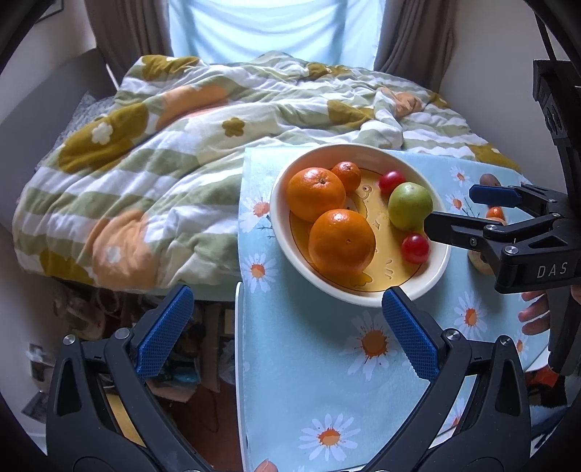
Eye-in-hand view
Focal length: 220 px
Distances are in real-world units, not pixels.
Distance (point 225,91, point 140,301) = 759 millimetres
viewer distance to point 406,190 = 210 millimetres
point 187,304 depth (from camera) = 102 millimetres
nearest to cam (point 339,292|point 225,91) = point 339,292
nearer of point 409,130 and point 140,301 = point 140,301
